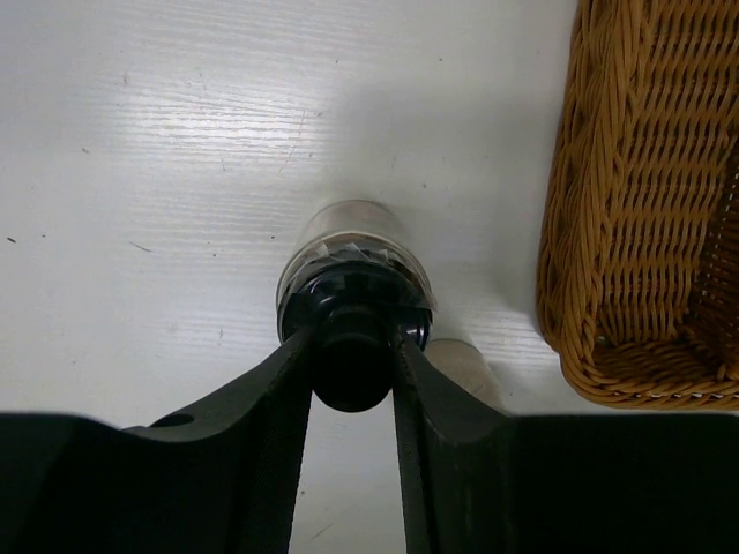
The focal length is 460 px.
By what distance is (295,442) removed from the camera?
0.346 feet

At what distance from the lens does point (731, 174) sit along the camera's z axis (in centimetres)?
25.1

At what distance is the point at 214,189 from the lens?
0.251 meters

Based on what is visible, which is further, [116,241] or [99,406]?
[99,406]

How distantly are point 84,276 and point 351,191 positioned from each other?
0.163 m

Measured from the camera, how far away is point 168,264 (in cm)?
26.2

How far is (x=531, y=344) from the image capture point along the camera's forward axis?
0.951 ft

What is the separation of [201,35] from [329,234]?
0.445ft

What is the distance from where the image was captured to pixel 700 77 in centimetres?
23.8

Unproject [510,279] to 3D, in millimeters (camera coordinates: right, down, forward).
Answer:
(86, -1, 276)

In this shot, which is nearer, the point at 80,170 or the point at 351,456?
the point at 80,170

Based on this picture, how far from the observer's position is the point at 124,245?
25.7cm

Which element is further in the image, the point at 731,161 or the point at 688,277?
the point at 688,277

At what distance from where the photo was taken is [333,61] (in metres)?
0.234

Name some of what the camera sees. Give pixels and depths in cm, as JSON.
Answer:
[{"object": "black-capped shaker", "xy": [353, 236], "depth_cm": 17.4}]

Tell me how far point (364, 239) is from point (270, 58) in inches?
4.93

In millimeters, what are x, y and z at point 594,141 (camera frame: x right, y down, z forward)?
(101, -63, 202)

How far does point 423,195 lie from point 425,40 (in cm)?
8.0
